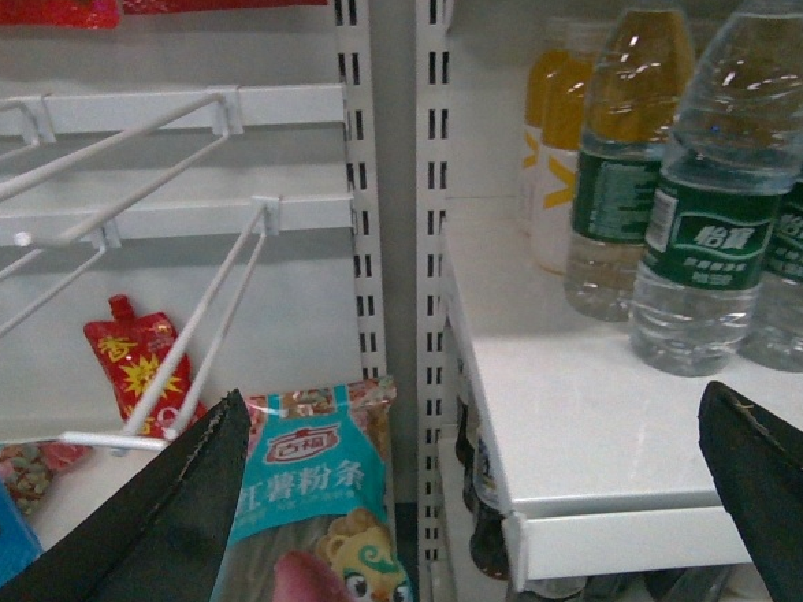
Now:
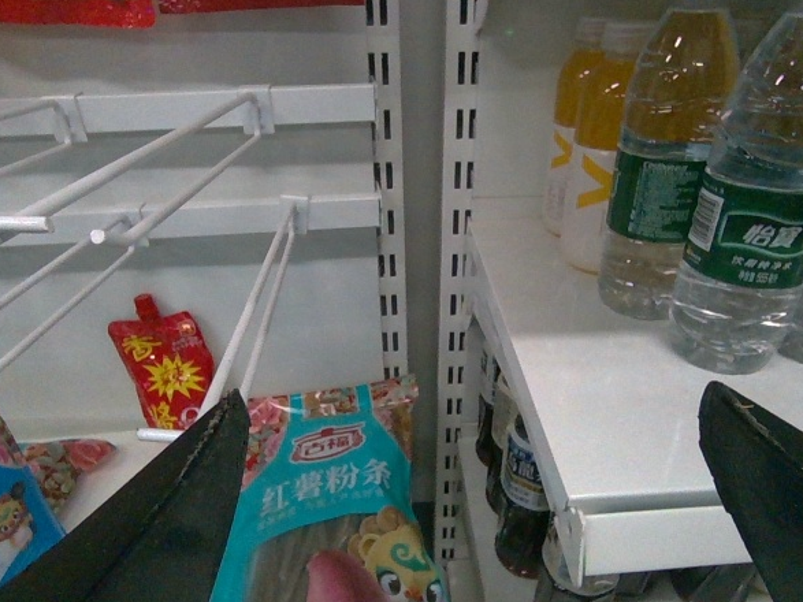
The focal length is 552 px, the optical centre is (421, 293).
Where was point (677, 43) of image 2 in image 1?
[633, 42]
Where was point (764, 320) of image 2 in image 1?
[722, 322]
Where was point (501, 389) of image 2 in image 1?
[474, 390]
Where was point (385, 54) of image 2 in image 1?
[355, 54]
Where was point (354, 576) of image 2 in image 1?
[321, 578]
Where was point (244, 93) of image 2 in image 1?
[211, 94]
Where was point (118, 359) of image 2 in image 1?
[94, 359]
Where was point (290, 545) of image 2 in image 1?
[260, 546]
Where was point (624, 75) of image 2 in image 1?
[586, 75]
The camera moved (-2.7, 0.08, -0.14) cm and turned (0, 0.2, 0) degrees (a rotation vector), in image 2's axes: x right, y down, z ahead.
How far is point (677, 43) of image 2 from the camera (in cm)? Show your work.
In image 1: (633, 42)
Lens distortion: small
With the camera's turn undone = (633, 42) rotated by (0, -0.2, 0) degrees = (631, 42)
Parallax in x = 631 - 677 = -46 px
Pixels from centre = 631 - 421 = 210 px
Depth = (focal length * move right - pixels from centre * move ahead) / parallax = (552 * (-2.7) - 210 * (-0.14)) / (-46) = (-1490.4 - (-29.4)) / (-46) = -1461 / (-46) = 31.8 cm
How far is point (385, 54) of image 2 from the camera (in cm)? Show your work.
In image 1: (355, 54)
Lens distortion: small
With the camera's turn undone = (355, 54) rotated by (0, -0.2, 0) degrees = (353, 54)
Parallax in x = 353 - 385 = -32 px
Pixels from centre = 353 - 421 = -68 px
Depth = (focal length * move right - pixels from centre * move ahead) / parallax = (552 * (-2.7) - (-68) * (-0.14)) / (-32) = (-1490.4 - 9.52) / (-32) = -1499.92 / (-32) = 46.9 cm
